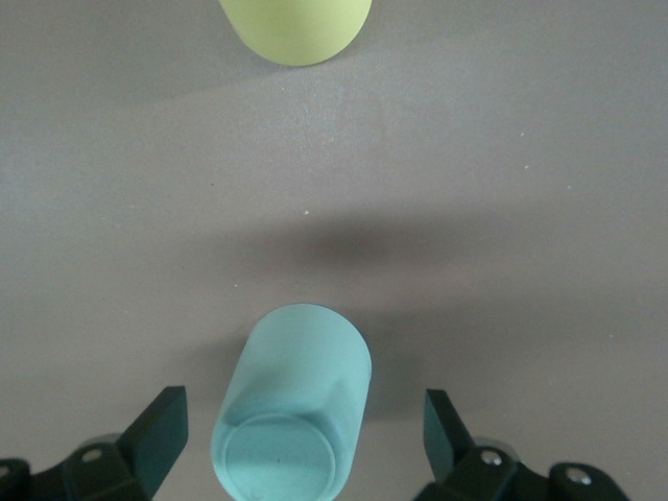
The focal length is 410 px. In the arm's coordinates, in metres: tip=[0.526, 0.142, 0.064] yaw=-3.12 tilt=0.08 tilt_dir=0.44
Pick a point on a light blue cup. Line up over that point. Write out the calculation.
Light blue cup: pixel (286, 432)
Spot straight below the gripper: (310, 399)
Gap right in the picture ≈ -0.007 m
Gap up in the picture ≈ -0.004 m
Picture right, in the arm's axes = (cos(yaw), sin(yaw)) = (cos(-3.12), sin(-3.12)) = (-1.000, -0.022)
Picture up, in the arm's axes = (-sin(yaw), cos(yaw)) = (0.022, -1.000)
Move = gap right × picture right + gap up × picture up = -0.007 × (-1.000, -0.022) + (-0.004) × (0.022, -1.000) = (0.007, 0.004) m
Goal = tip + move = (0.526, 0.142) + (0.007, 0.004) = (0.533, 0.146) m
Length of the move = √(0.007² + 0.004²) = 0.008 m
Lined up to begin with (within 0.02 m)? 0.008 < 0.02, so yes
